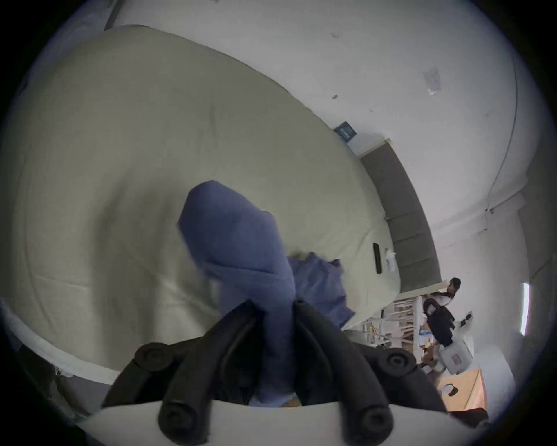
Give me the depth of the spot at pixel x=174, y=192.
20.3cm
Tell me how far into the scene the spot at pixel x=394, y=273 sits, measured from the camera.
78.0cm
What depth would a depth sensor at the camera report for the spot at pixel x=197, y=137?
25.3cm
Can you tell how far the spot at pixel x=270, y=194 is from the camera?
33.4cm
Give the range difference of the spot at pixel x=363, y=230 relative to the spot at pixel x=305, y=324.
58.1cm
How far away does the spot at pixel x=336, y=217 sit from the point where this was shot?
50.7cm
